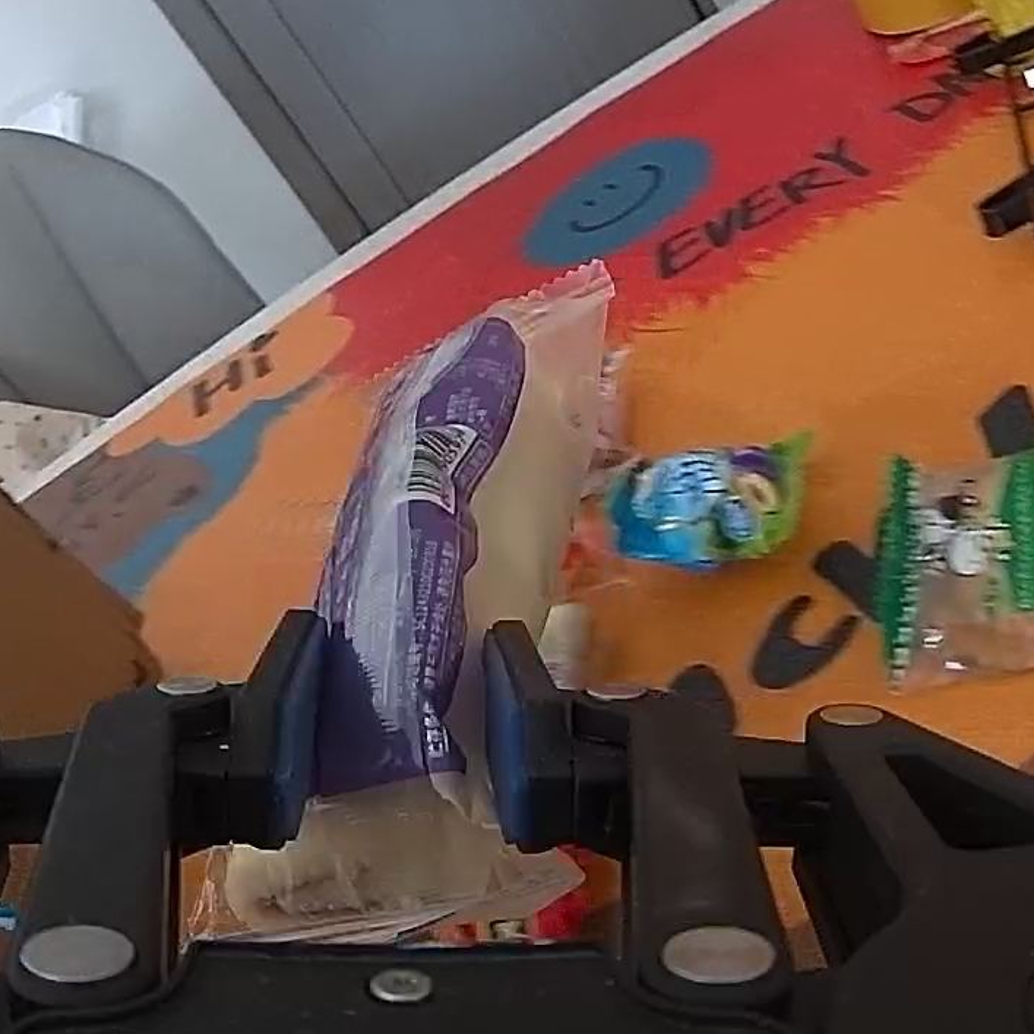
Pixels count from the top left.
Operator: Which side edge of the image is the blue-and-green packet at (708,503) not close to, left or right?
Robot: left
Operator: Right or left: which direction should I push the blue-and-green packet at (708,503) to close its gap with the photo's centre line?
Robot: left
